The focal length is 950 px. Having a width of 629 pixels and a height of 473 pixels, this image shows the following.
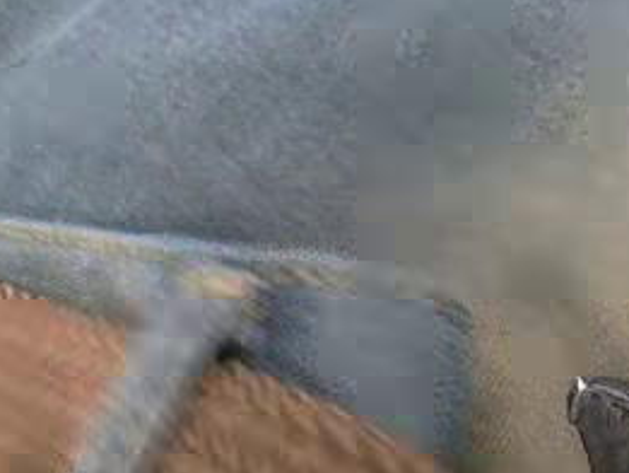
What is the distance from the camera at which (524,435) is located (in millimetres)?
109

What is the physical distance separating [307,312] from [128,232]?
1.42 inches

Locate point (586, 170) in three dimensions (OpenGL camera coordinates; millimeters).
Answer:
(33, 8, -123)

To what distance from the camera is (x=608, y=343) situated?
0.357 feet

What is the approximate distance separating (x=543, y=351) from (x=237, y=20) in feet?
0.231

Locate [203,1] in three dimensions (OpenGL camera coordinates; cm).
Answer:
(-1.8, 3.8, -15.9)

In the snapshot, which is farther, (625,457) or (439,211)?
(439,211)

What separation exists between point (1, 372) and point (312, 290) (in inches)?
1.83

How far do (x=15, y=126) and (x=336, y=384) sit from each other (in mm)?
99

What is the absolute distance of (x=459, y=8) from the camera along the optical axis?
5.18 inches

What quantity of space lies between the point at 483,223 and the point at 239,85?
0.043 meters

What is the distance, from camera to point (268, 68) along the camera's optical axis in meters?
0.141

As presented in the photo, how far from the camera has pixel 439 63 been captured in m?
0.129

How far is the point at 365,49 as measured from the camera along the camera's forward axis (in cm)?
13.3

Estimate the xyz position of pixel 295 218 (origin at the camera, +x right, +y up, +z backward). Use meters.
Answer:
(-0.003, 0.002, -0.129)

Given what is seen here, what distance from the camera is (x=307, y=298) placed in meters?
0.116

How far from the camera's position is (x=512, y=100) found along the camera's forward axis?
127mm

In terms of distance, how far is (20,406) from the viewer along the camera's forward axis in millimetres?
123

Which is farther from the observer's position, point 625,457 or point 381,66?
point 381,66

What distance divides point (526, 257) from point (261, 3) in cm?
5.9
